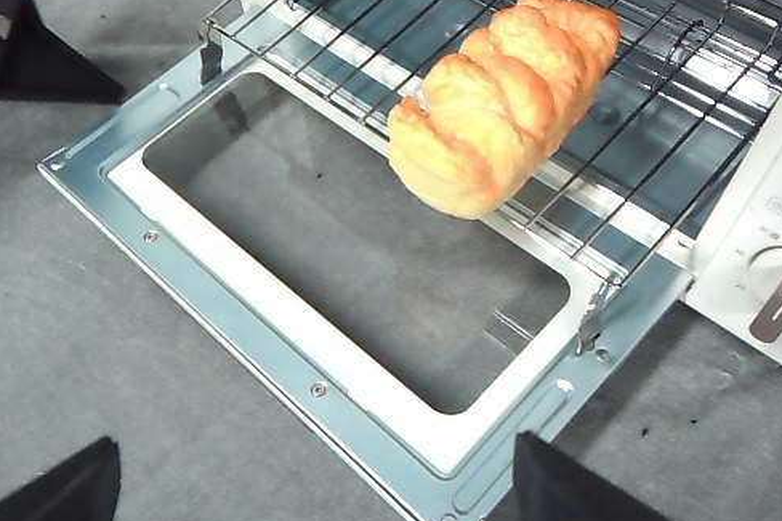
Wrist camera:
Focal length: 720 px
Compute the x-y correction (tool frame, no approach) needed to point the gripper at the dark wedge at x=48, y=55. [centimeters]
Left by 15.2 centimeters / up by 4.4 centimeters.
